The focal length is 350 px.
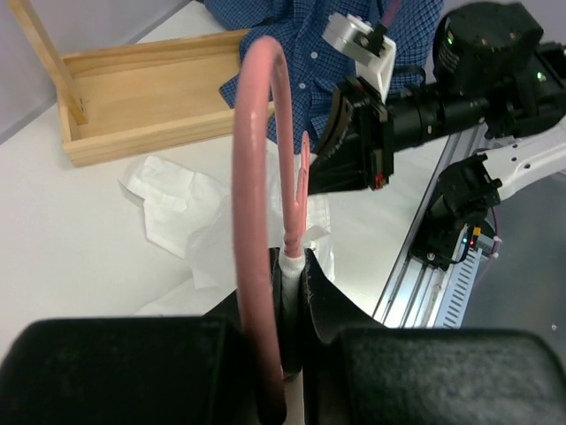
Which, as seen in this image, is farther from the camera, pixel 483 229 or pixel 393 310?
pixel 483 229

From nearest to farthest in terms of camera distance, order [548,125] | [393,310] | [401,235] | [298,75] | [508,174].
[548,125], [508,174], [393,310], [401,235], [298,75]

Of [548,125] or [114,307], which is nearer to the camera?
[548,125]

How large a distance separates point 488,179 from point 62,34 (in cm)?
79.0

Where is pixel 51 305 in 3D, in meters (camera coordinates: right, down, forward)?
(-0.341, 0.134, 0.494)

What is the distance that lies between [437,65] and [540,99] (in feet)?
0.335

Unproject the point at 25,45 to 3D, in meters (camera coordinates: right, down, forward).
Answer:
(-0.460, -0.293, 0.600)

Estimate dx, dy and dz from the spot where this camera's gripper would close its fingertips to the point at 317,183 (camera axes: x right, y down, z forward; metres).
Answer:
(0.030, -0.050, 0.217)

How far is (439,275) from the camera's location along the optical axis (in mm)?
582

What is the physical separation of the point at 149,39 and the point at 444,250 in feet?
2.528

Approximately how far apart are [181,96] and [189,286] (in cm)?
40.1

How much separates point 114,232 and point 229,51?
472 millimetres

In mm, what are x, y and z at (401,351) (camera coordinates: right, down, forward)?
(11, 13, 32)

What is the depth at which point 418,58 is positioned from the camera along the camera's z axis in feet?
1.561

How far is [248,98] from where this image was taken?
0.197 feet

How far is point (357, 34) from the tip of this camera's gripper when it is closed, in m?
0.211

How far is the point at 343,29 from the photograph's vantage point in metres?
0.278

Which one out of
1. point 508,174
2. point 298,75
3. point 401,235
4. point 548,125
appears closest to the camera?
point 548,125

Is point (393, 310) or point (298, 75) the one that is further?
point (298, 75)

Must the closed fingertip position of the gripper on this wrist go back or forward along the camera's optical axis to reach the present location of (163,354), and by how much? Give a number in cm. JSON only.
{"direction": "back", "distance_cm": 11.7}

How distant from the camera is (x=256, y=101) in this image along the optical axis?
0.197 feet

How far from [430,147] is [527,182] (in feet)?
0.839

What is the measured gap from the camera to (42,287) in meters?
0.505

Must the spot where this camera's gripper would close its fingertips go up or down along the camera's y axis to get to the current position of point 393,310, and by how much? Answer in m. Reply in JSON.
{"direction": "down", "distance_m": 0.135}

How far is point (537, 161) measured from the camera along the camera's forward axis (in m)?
0.470

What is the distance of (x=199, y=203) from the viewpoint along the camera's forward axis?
59.9cm

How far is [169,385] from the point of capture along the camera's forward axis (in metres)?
0.031
